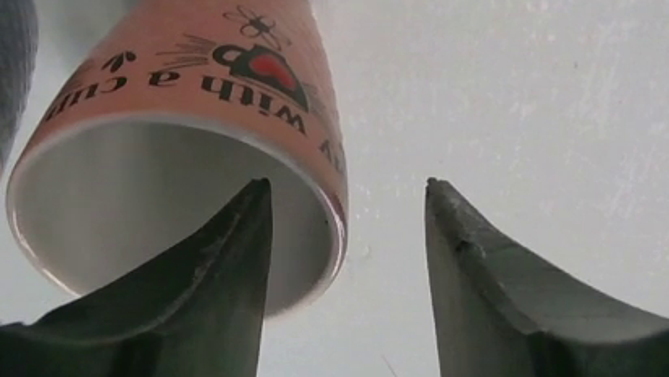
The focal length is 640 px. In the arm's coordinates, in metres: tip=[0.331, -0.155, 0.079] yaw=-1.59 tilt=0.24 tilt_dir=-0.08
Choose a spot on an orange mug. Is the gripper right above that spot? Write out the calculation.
Orange mug: pixel (205, 96)
Going straight down, the gripper lands at: (348, 197)
Offset right in the picture ≈ -0.025 m
Offset up in the picture ≈ 0.040 m
Picture right, in the arm's axes = (cos(yaw), sin(yaw)) = (cos(-1.59), sin(-1.59)) = (-0.019, -1.000)
Picture up, in the arm's axes = (-sin(yaw), cos(yaw)) = (1.000, -0.019)
Move = offset right × picture right + offset up × picture up = -0.025 × (-0.019, -1.000) + 0.040 × (1.000, -0.019) = (0.040, 0.024) m
New position = tip + move = (0.331, -0.155) + (0.040, 0.024) = (0.371, -0.131) m
Length of the move = √(0.040² + 0.024²) = 0.047 m
Lined up (within 0.02 m)? 0.047 ≥ 0.02, so no
